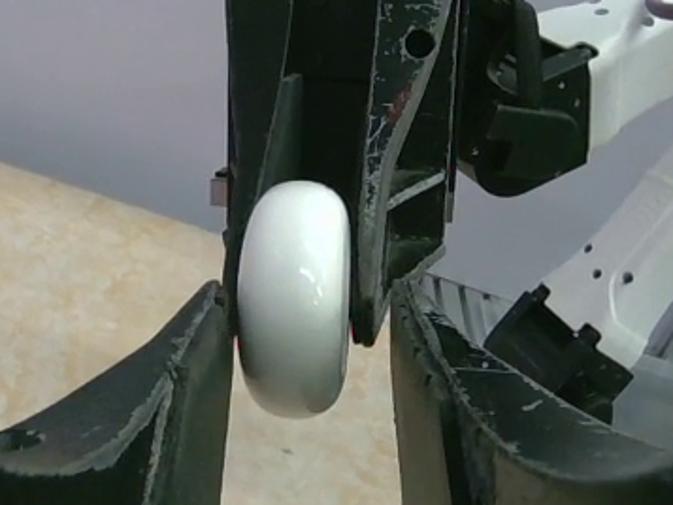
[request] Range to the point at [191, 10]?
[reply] About 72.2 centimeters from the camera.
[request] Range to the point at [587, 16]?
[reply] About 35.8 centimeters from the camera.
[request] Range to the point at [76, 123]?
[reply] About 78.2 centimeters from the camera.
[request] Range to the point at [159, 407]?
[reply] About 8.6 centimeters from the camera.
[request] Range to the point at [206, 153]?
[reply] About 78.8 centimeters from the camera.
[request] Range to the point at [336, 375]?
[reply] About 14.2 centimeters from the camera.
